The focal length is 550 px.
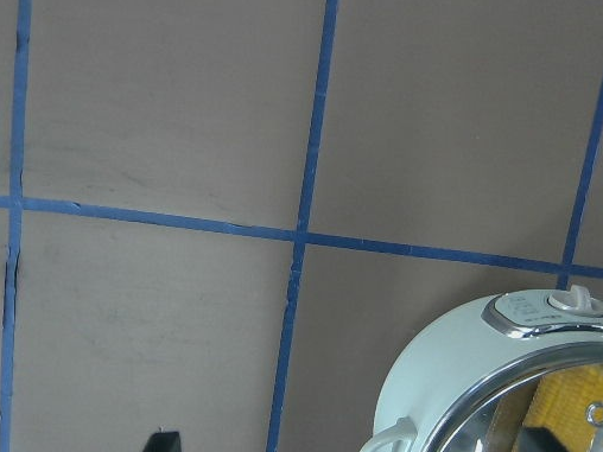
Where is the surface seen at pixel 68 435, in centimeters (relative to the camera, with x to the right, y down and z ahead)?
(-21.2, 19.1, 49.3)

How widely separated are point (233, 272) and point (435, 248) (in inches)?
7.02

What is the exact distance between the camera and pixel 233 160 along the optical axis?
0.464 meters

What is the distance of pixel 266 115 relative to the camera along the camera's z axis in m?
0.459

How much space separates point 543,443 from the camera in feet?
0.431

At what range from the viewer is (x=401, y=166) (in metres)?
0.471

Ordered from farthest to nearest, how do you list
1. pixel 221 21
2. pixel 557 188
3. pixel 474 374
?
pixel 557 188, pixel 221 21, pixel 474 374

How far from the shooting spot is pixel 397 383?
45.0 centimetres

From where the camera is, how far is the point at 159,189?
0.464 meters

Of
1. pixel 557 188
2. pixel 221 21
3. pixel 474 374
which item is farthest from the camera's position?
pixel 557 188

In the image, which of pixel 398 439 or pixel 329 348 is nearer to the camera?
pixel 398 439

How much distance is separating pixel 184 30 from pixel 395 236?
24.5cm

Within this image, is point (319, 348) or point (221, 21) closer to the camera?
point (221, 21)

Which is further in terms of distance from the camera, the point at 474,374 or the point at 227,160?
the point at 227,160

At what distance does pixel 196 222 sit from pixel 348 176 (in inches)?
5.34

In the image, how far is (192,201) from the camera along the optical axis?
46.7cm

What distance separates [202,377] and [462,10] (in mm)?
385

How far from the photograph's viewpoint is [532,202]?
48.1 centimetres

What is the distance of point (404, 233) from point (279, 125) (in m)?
0.142

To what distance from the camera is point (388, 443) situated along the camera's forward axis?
38.7 centimetres

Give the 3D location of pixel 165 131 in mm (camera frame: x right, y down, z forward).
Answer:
(-112, -78, 457)

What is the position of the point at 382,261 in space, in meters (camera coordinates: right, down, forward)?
(0.072, 0.031, 0.482)

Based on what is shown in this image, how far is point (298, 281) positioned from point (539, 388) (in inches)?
8.37
